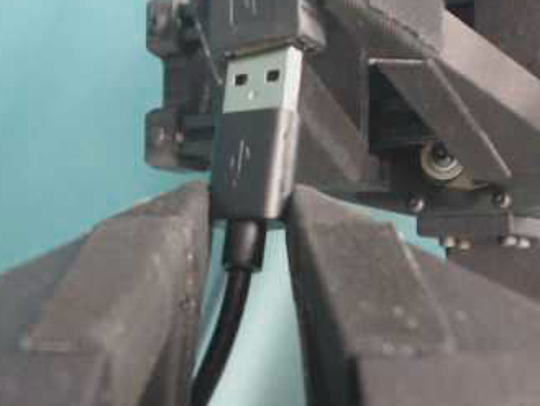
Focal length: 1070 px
Prompt: distance between the surface at column 18, row 7 and the surface at column 100, row 15? Tell me briefly.
Response: Looks like 4.6 cm.

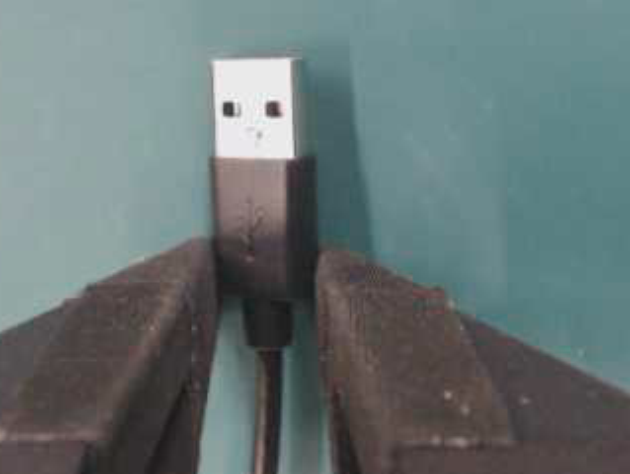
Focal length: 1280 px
Prompt: distance between the USB plug at column 259, row 153 and the surface at column 587, row 54? Tell me briefly.
Response: Looks like 4.6 cm.

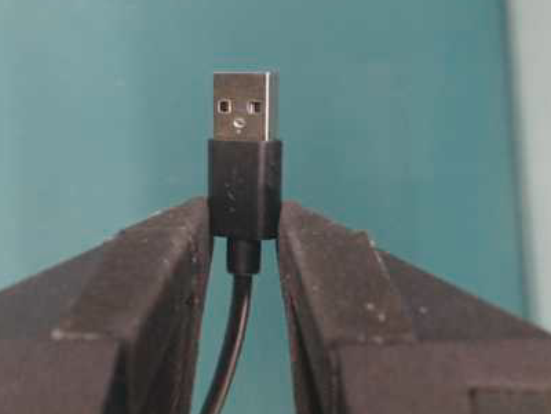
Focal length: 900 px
Prompt: distance between the surface at column 197, row 46 and the USB at column 244, row 149? Tell me briefly.
Response: Looks like 20.0 cm.

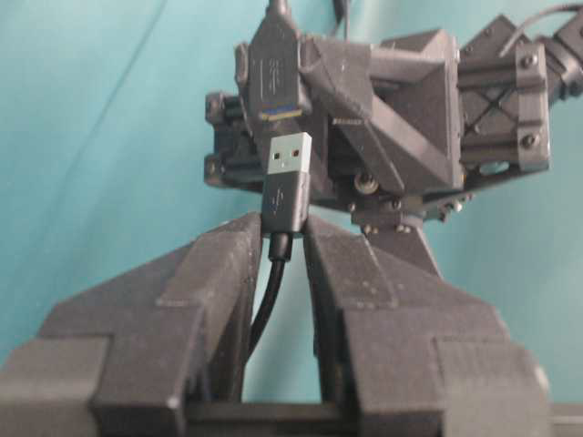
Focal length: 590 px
Prompt: distance between the surface at column 200, row 122 and the surface at column 15, row 320? Tell me briefly.
Response: Looks like 17.5 cm.

